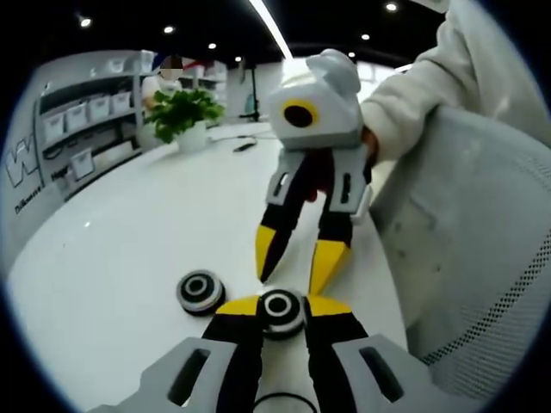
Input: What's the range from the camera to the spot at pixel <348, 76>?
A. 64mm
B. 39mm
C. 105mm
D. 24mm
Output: C
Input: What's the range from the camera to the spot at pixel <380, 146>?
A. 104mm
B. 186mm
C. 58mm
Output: B
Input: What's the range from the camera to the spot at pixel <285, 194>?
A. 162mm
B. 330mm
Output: A
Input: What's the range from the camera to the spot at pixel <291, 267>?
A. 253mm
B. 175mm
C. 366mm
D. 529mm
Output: B
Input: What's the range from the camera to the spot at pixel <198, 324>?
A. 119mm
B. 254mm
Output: A
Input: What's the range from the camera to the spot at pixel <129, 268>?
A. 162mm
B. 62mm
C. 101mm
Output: A
